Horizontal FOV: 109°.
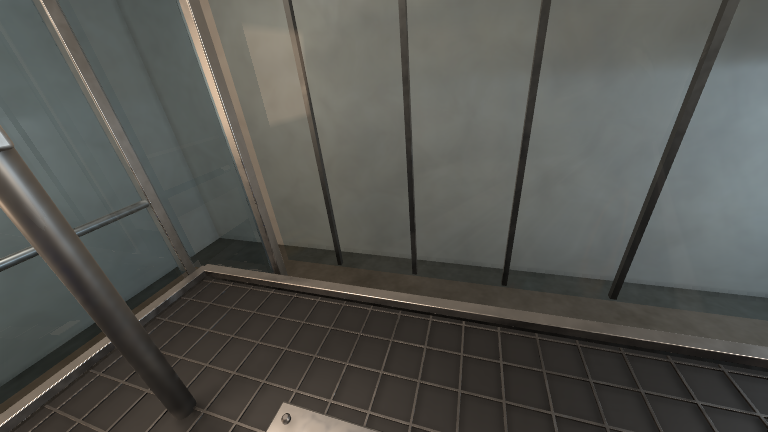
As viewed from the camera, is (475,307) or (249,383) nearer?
(249,383)

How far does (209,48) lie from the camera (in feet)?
3.620

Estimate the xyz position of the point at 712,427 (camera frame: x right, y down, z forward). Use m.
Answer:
(0.941, 0.606, 0.787)

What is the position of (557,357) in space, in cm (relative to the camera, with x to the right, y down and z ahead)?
(64.2, 52.3, 101.7)

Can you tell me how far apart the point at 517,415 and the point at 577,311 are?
5.448 feet

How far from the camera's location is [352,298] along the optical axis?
1.358 metres

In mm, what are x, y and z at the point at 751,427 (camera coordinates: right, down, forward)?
(1050, 604, 786)

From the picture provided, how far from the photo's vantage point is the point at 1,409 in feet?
6.041

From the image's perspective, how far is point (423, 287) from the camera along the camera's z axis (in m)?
2.504

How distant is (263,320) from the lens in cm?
130.2

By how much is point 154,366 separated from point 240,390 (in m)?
0.308

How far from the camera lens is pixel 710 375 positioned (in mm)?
916

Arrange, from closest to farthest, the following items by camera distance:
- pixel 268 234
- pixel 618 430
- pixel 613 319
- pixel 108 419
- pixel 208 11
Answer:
pixel 618 430 < pixel 108 419 < pixel 268 234 < pixel 613 319 < pixel 208 11

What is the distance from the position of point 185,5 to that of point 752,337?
3639 millimetres

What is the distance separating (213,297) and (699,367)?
2.065 m

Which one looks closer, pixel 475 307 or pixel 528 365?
pixel 528 365

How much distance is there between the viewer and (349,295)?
53.31 inches

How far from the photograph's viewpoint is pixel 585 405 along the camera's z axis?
87.1 centimetres

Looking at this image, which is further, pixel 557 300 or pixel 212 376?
pixel 557 300

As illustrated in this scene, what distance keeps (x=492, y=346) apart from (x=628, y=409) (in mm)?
411

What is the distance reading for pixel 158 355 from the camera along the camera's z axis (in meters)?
0.846

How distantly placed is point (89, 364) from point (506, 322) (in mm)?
1751

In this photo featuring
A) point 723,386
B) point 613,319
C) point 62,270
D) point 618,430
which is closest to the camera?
point 62,270
